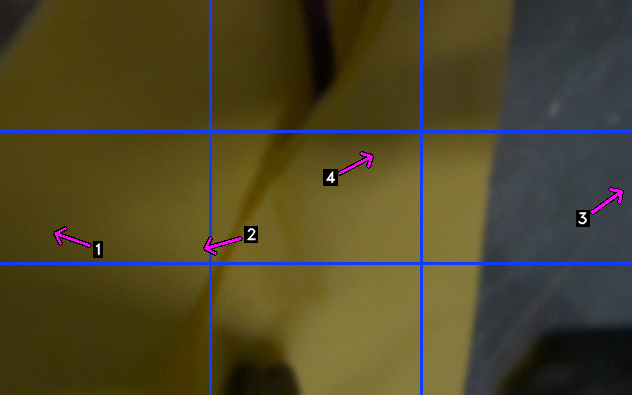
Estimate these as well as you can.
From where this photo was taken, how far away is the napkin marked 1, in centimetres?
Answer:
5.9
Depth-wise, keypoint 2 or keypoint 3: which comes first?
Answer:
keypoint 2
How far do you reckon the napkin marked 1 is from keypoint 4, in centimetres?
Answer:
5.6
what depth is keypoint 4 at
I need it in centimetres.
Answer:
9.0
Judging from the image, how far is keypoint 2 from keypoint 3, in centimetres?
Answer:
21.2
